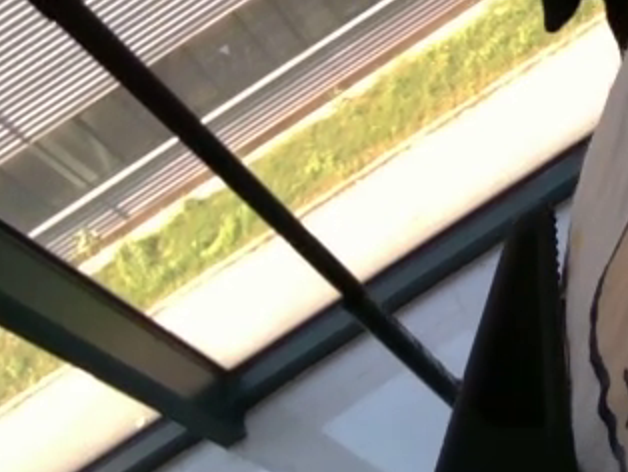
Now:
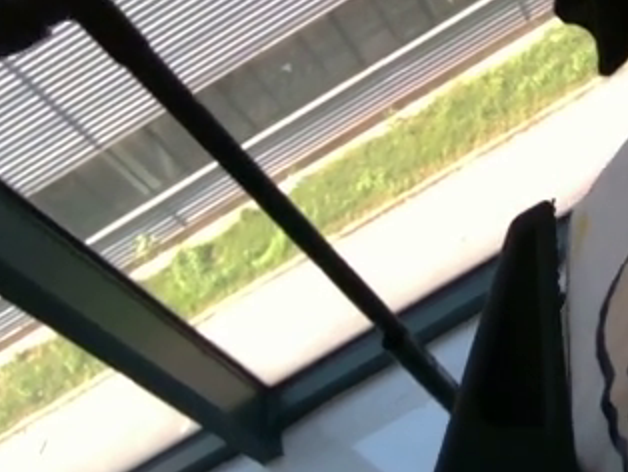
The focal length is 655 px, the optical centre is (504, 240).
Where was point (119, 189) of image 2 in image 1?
[51, 184]
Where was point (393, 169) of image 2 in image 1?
[341, 150]
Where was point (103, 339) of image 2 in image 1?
[48, 337]
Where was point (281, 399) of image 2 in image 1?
[241, 381]
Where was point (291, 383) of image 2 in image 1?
[250, 365]
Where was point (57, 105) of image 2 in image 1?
out of view
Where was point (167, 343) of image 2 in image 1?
[117, 338]
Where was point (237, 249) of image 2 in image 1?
[183, 240]
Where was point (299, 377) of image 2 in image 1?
[257, 359]
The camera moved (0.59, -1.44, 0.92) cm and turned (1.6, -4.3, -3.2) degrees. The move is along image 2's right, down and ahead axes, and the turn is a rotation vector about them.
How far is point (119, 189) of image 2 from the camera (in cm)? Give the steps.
In image 1: (51, 184)
Lens distortion: small
Without the rotation = (51, 184) rotated by (-1.6, 4.3, 3.2) degrees = (124, 182)
Shift in y = 182 - 189 = -7 px, too small to triangulate
Estimated depth ≈ 109.4 cm
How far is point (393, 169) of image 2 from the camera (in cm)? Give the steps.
In image 1: (341, 150)
Lens distortion: small
Without the rotation = (341, 150) rotated by (-1.6, 4.3, 3.2) degrees = (397, 162)
Shift in y = 162 - 169 = -7 px, too small to triangulate
Estimated depth ≈ 125.8 cm
